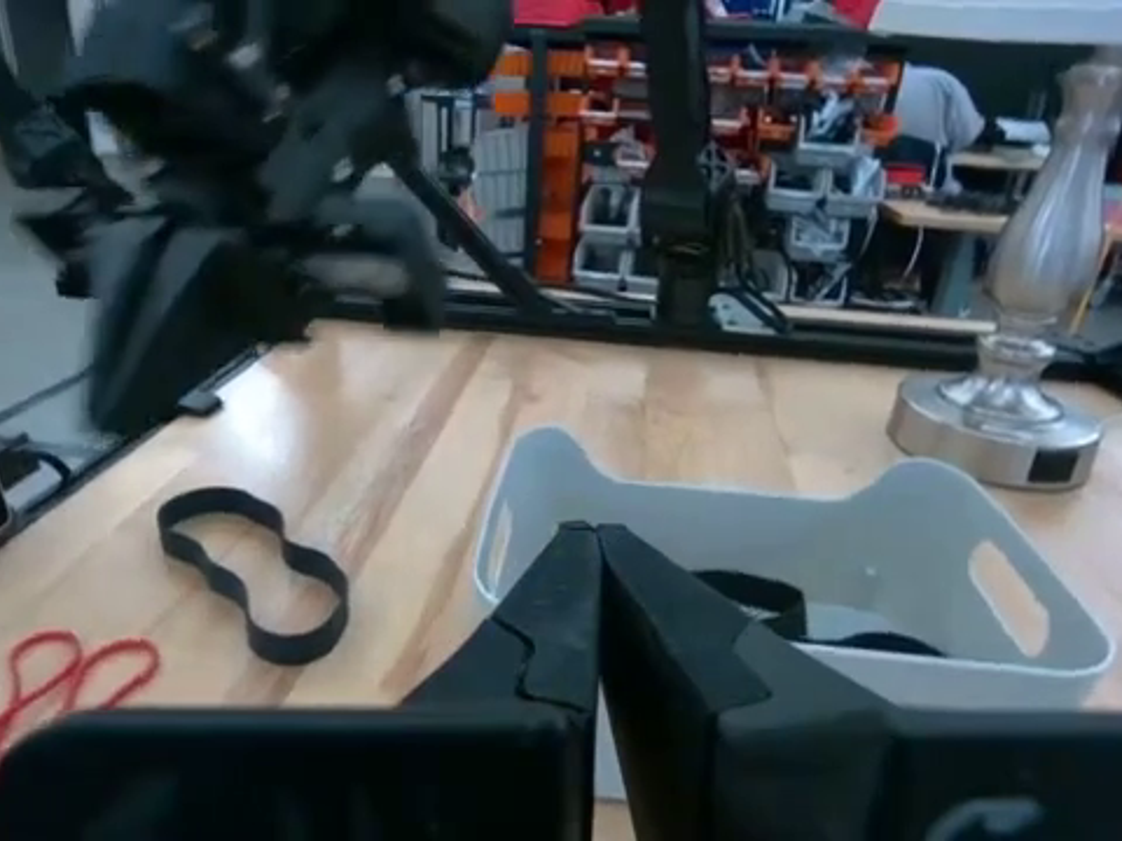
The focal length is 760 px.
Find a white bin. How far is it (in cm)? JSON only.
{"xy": [875, 547], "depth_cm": 32.5}
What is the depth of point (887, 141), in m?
1.720
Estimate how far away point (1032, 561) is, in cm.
25.3
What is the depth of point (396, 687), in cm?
28.9
